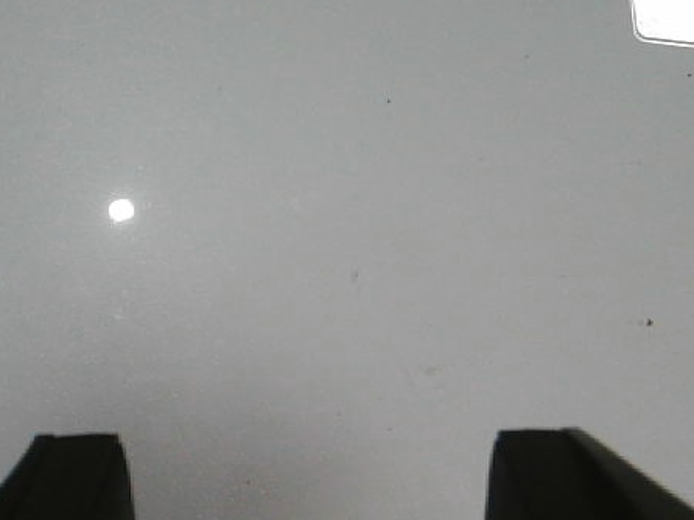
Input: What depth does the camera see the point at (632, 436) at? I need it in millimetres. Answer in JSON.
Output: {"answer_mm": 374}
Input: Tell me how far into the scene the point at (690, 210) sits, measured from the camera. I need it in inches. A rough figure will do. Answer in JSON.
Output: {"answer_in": 17}
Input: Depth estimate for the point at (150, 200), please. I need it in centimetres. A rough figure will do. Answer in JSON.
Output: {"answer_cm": 41}
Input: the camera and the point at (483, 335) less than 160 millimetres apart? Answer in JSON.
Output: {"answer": false}
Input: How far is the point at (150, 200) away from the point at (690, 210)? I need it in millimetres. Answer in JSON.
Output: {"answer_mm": 294}
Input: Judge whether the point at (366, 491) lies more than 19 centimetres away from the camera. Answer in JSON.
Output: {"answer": true}
